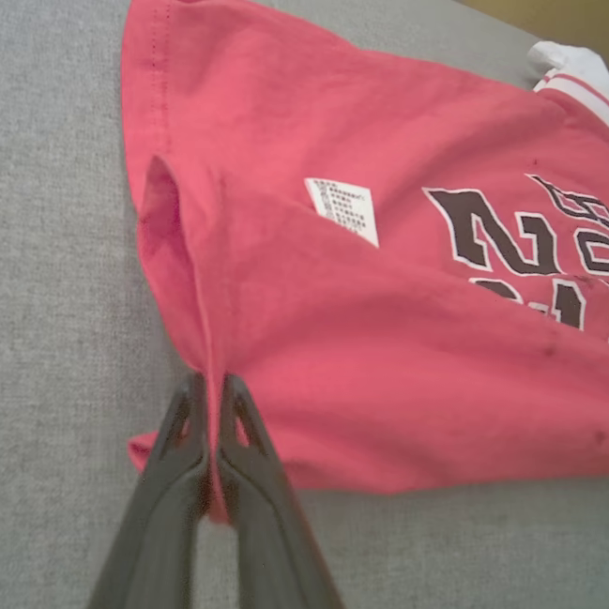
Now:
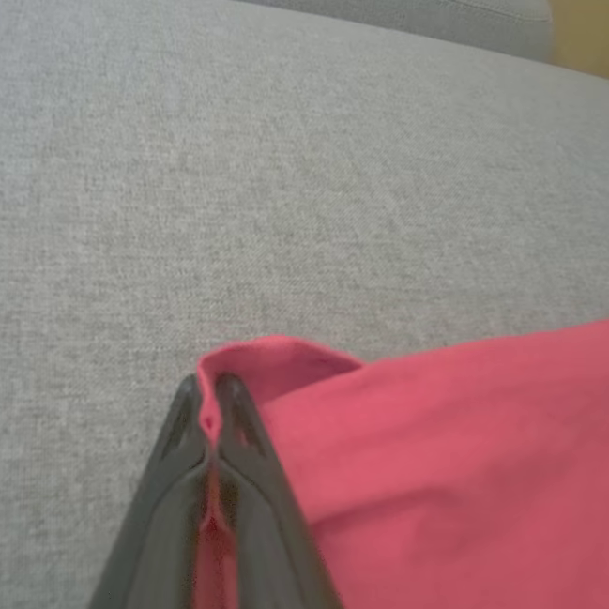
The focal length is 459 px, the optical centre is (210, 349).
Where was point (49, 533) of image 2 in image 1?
[73, 60]
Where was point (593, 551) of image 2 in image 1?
[349, 134]
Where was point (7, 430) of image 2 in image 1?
[53, 25]
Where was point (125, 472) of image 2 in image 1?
[111, 52]
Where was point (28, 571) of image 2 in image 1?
[63, 69]
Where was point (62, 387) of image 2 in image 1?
[81, 17]
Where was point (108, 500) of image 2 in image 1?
[102, 58]
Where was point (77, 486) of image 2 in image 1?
[87, 50]
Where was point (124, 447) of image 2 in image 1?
[111, 44]
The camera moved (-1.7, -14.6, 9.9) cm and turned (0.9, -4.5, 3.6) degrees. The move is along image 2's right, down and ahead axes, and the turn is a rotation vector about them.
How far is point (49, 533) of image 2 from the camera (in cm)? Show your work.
In image 1: (73, 60)
Lens distortion: small
With the camera's turn undone = (73, 60) rotated by (-0.9, 4.5, -3.6) degrees = (96, 84)
Parallax in y = 84 − 533 = -449 px
Pixels from centre = 84 − 349 = -265 px
Depth = (focal length × move down − pixels from centre × move ahead) ÷ parallax = (459 × (-14.6) − (-265) × 9.9) ÷ (-449) = (-6701.4 − (-2623.5)) ÷ (-449) = -4077.9 ÷ (-449) = 9.1 cm
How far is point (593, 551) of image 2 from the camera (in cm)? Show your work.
In image 1: (349, 134)
Lens distortion: too large to triangulate
Estimated depth ≈ 10.3 cm
